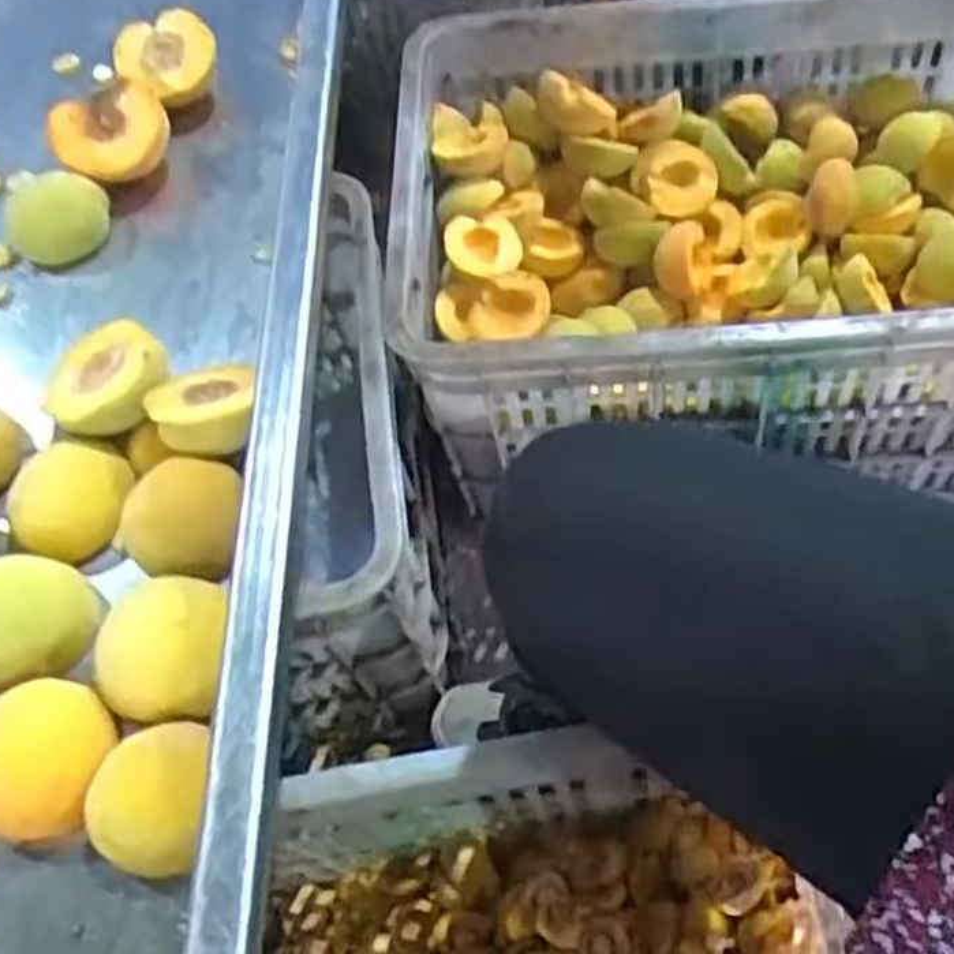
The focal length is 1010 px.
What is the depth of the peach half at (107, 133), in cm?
56.1
